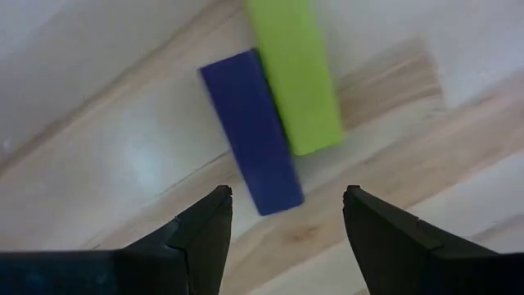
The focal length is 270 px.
To center the purple block at (249, 127) on the tool axis, the gripper moves 16 millimetres to the left and 26 millimetres up.
The gap from the gripper tips to the yellow-green block at (295, 74) is around 49 millimetres.
Projected onto the approach axis, the distance from the fingertips to the purple block at (249, 127) comes to 12 millimetres.
